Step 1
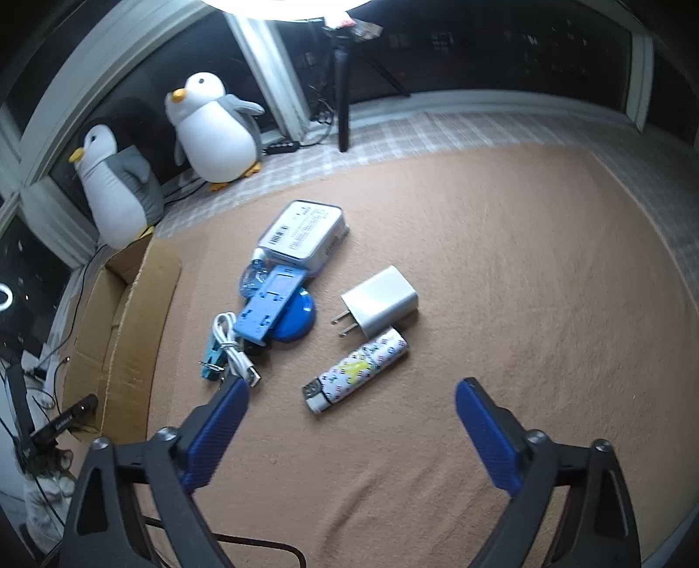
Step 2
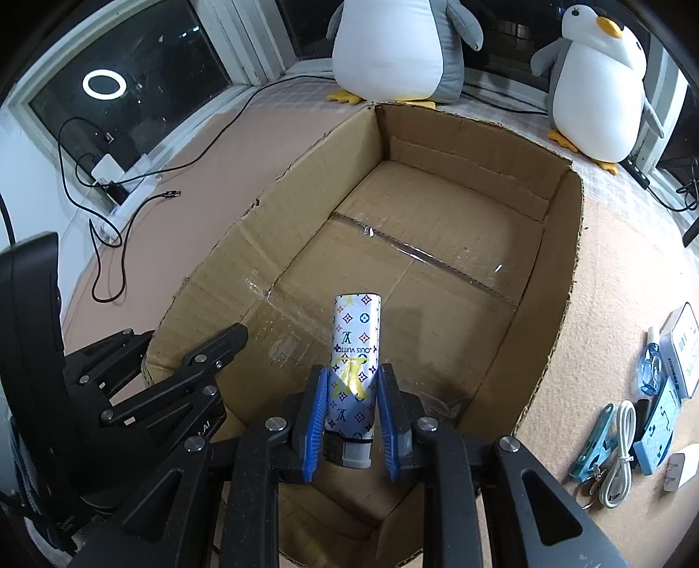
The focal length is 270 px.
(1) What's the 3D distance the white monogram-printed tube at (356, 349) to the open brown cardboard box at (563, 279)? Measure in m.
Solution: 0.105 m
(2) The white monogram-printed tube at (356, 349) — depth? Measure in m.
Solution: 0.118 m
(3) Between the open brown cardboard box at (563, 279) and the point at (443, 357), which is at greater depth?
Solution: The point at (443, 357)
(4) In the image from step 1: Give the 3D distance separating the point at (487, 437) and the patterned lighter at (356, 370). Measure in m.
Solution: 0.117 m
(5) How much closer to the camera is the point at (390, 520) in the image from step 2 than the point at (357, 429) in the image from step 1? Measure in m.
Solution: 0.061 m
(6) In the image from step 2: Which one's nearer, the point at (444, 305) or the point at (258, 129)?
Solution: The point at (444, 305)
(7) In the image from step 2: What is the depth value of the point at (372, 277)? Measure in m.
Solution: 0.180 m
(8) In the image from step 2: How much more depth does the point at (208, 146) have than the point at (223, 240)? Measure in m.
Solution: 0.188 m
